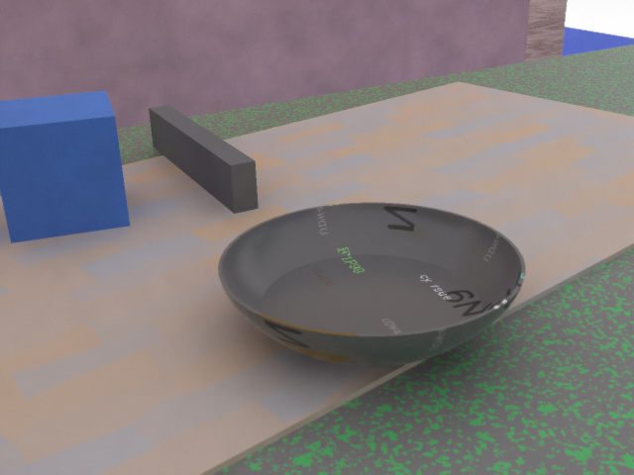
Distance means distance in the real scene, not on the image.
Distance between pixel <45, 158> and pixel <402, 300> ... 0.156 meters
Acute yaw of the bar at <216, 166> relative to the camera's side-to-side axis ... 62 deg
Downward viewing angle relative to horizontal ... 24 deg
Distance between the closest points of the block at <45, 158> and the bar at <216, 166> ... 0.035 meters
